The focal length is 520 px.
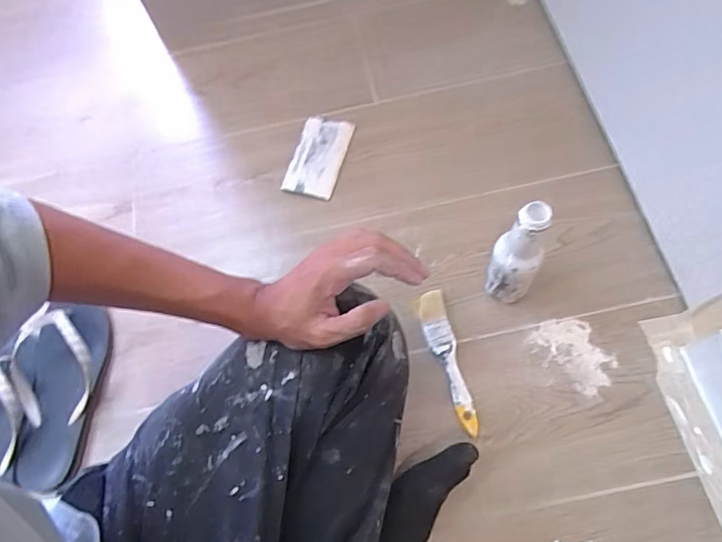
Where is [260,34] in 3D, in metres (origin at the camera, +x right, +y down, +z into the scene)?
(-0.160, -0.378, 0.832)

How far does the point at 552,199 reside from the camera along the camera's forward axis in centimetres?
71.2

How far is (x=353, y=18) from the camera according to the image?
83.3cm

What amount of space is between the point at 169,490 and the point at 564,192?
1.960 ft

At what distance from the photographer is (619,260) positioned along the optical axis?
676 millimetres

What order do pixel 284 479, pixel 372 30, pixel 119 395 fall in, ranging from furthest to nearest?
pixel 372 30 → pixel 119 395 → pixel 284 479

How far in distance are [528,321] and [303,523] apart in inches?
14.37

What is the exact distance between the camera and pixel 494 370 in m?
0.639

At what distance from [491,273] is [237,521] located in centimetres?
37.8

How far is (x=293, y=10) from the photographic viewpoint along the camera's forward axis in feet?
2.745

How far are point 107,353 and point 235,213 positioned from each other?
0.250m

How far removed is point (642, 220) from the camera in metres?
0.687

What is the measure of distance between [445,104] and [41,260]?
1.932ft

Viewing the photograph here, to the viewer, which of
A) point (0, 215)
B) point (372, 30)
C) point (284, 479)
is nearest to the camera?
point (0, 215)

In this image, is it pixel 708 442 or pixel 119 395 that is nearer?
pixel 708 442

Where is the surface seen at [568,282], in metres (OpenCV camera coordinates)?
(0.269, 0.015, 0.672)

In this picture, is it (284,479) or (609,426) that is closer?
(284,479)

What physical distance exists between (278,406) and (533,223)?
295 millimetres

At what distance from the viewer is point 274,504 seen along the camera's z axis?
434 mm

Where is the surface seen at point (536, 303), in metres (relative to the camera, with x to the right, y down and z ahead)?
(0.223, 0.041, 0.661)

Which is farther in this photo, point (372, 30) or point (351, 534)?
point (372, 30)

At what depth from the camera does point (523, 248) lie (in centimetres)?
54.3

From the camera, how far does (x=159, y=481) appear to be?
17.88 inches
